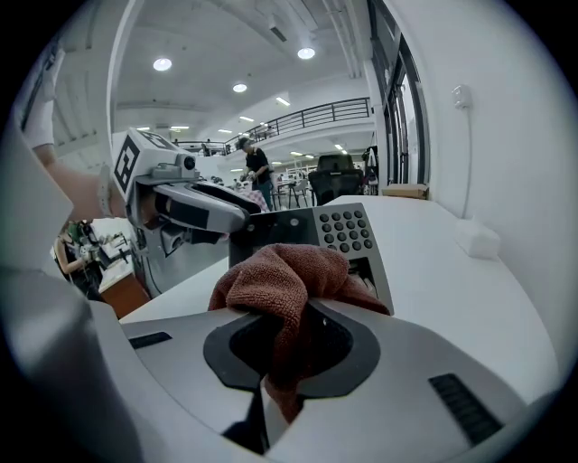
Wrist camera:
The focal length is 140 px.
Operator: How far away does the number keys located at 348,230 sit from the point where this was shot? Report lengths in cm.
Robot: 14.5
Operator: I want to know how far point 282,290 is from the camera. Report lengths in cm.
Robot: 8.5
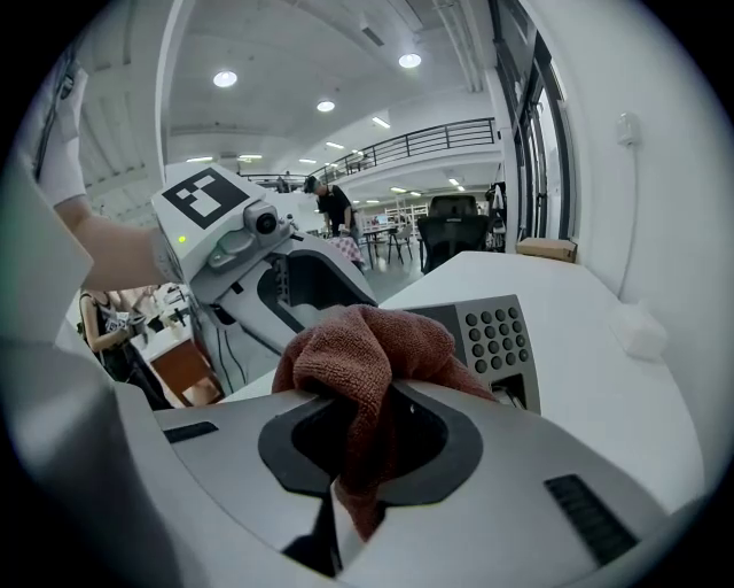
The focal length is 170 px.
Operator: How far away does the cloth located at 364,345 sit from the point where this was shot? Report lengths in cm.
Robot: 9.1
Operator: I want to know how far point 449,240 is from the camera. Report lengths in cm.
Robot: 126.7
